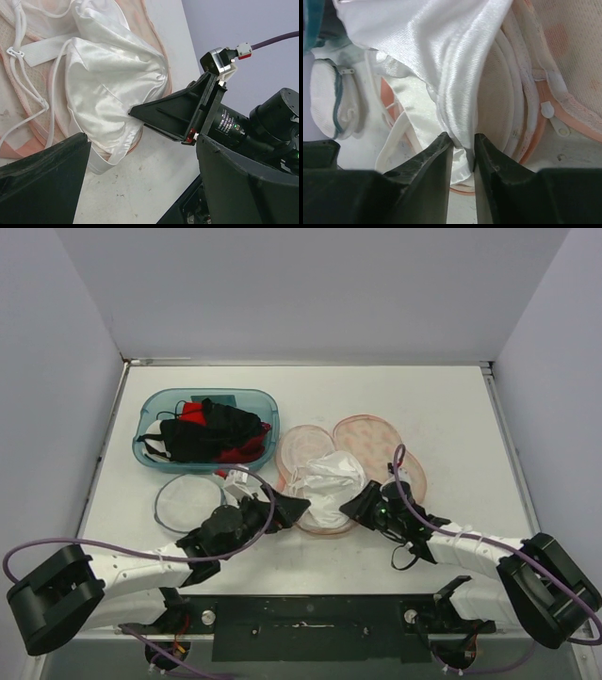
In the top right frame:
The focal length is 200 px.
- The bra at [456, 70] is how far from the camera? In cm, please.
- 12.1 cm
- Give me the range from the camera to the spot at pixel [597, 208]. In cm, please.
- 2.9 cm
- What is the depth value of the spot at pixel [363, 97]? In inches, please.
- 15.1 in
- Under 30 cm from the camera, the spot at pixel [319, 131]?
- no
